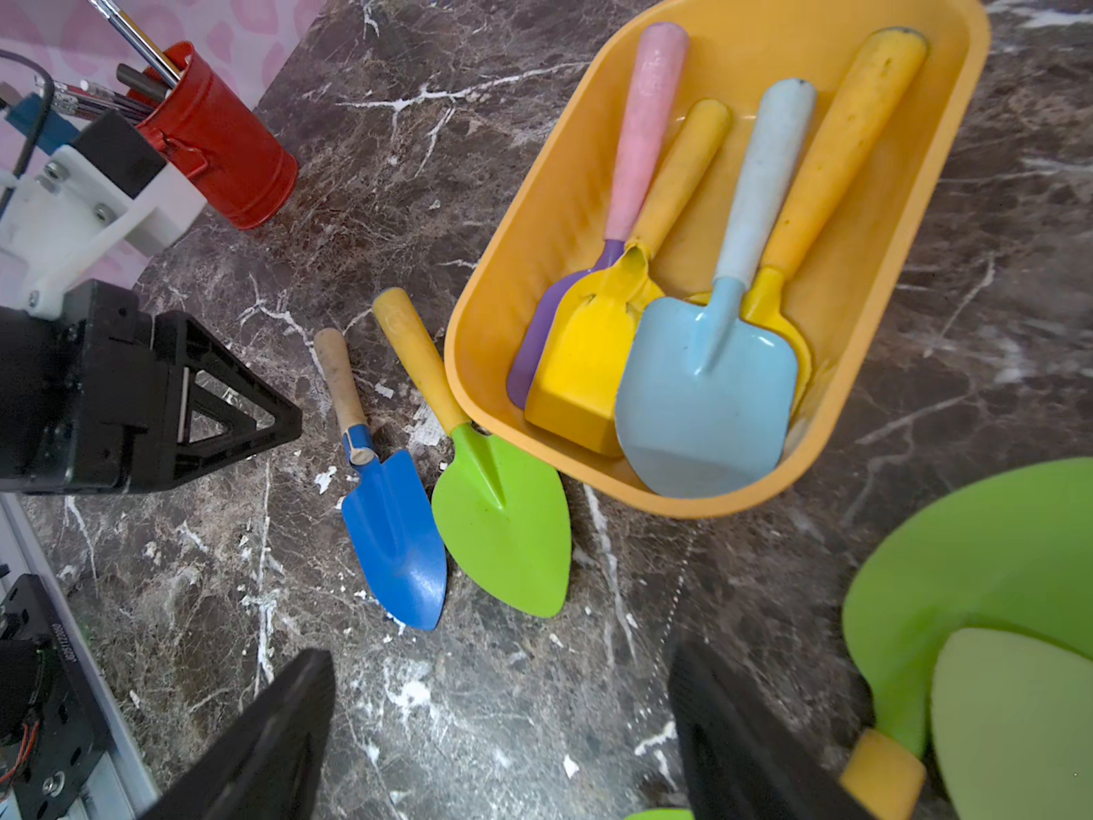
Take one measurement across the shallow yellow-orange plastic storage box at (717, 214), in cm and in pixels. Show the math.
Real size ~ 16.8 cm
Opposite edges: (547, 141), (892, 291)
Size in pixels = sqrt((892 - 547)**2 + (291 - 141)**2) = 376 px
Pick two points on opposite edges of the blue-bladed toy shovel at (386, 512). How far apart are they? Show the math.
Real size ~ 20.6 cm
Opposite edges: (322, 330), (429, 630)
Size in pixels = sqrt((429 - 322)**2 + (630 - 330)**2) = 319 px
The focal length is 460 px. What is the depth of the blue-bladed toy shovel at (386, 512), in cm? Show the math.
Depth = focal length * real size / size in pixels = 460 * 20.6 / 319 = 29.7 cm
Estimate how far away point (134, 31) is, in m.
0.397
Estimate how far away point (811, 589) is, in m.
0.191
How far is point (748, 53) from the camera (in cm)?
24.6
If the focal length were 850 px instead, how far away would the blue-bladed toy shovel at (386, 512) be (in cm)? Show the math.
Depth = focal length * real size / size in pixels = 850 * 20.6 / 319 = 54.9 cm
